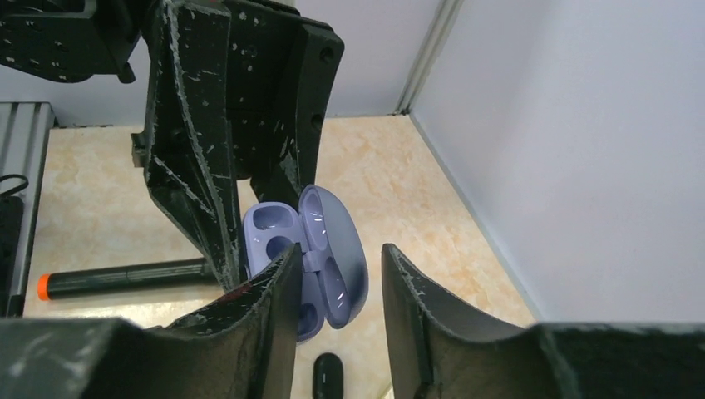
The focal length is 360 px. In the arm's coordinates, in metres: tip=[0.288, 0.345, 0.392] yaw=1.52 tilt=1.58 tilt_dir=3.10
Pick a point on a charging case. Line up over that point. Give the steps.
Charging case: at (319, 226)
Where the gripper would land: (343, 251)
Error right in the image ~ -0.010 m
Error up in the image ~ 0.013 m
Image right, in the arm's axes = (cos(yaw), sin(yaw)) = (cos(1.52), sin(1.52)) = (0.051, 0.999)
Image up, in the arm's axes = (-sin(yaw), cos(yaw)) = (-0.999, 0.051)
Move = error right * image right + error up * image up = -0.010 * (0.051, 0.999) + 0.013 * (-0.999, 0.051) = (-0.013, -0.009) m
Goal = tip + move = (0.288, 0.345) + (-0.013, -0.009) = (0.275, 0.336) m
Distance to move = sqrt((-0.013)**2 + (-0.009)**2) = 0.016 m
Already lined up (within 0.02 m)? 0.016 < 0.02, so yes
